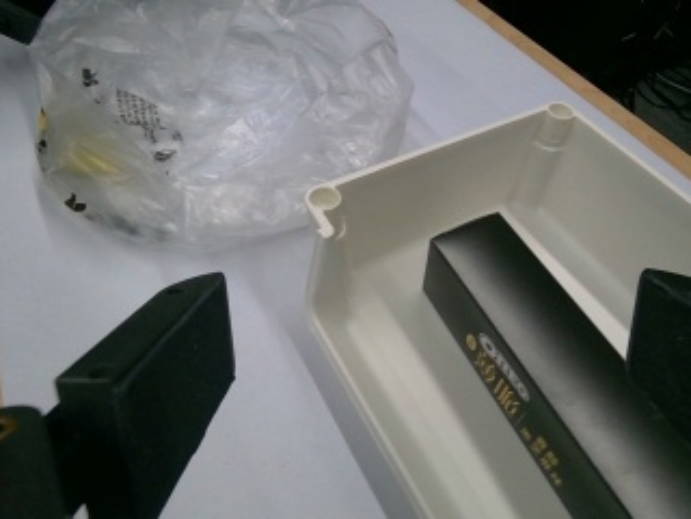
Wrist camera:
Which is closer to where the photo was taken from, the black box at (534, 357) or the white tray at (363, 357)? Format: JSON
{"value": "black box"}
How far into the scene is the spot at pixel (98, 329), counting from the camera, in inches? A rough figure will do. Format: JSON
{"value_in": 12}
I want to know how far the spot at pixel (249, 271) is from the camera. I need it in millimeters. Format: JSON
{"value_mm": 322}
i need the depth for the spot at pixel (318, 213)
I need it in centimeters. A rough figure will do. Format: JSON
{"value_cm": 24}
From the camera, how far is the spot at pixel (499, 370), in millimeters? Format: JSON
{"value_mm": 240}
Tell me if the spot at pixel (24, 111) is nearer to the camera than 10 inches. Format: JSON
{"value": false}
